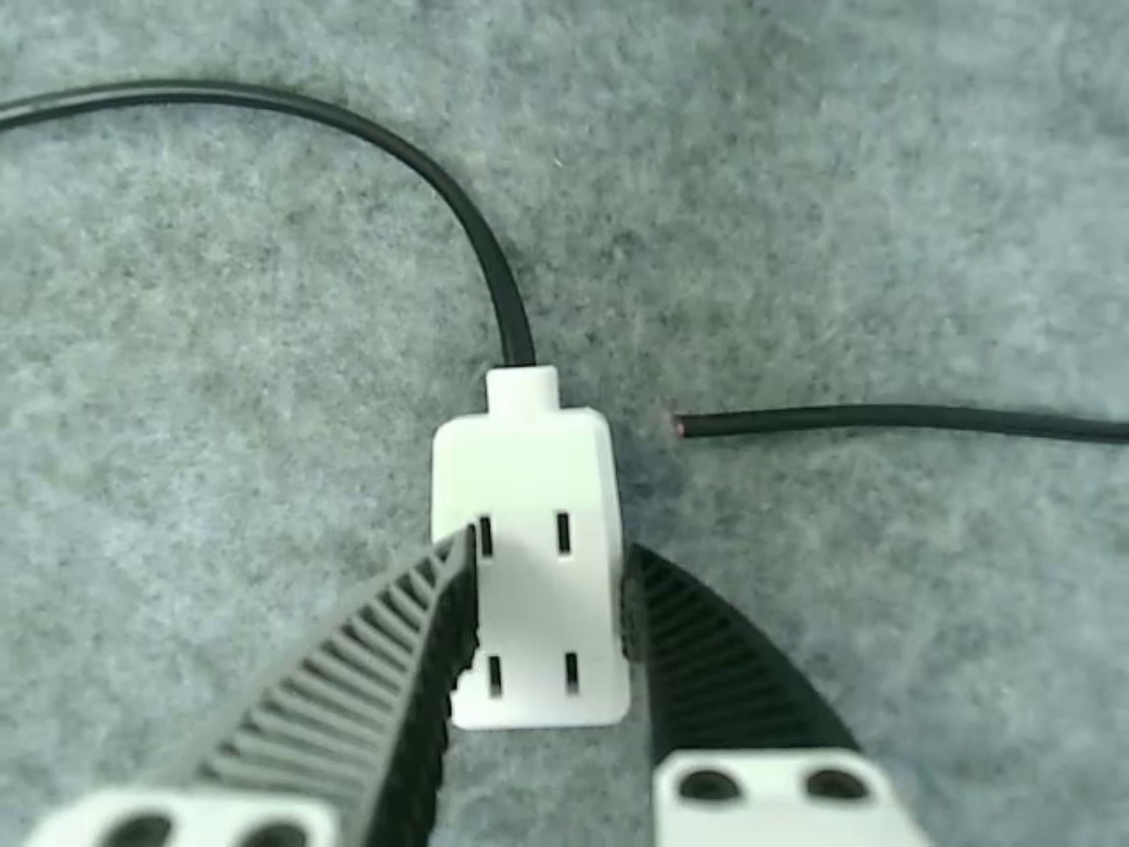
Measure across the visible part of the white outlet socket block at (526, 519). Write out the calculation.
True size: about 5.5 cm
Edges: (519, 369), (537, 725)
Apparent size = sqrt((537 - 519)^2 + (725 - 369)^2) = 356 px
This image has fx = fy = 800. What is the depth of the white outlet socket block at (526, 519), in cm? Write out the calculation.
Distance from the camera = focal length * true size / apparent size = 800 * 5.5 / 356 = 12.4 cm
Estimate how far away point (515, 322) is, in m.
0.132
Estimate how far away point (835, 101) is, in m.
0.141
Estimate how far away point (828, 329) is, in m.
0.144
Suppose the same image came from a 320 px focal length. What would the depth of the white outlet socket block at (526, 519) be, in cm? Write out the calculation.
Distance from the camera = focal length * true size / apparent size = 320 * 5.5 / 356 = 4.9 cm
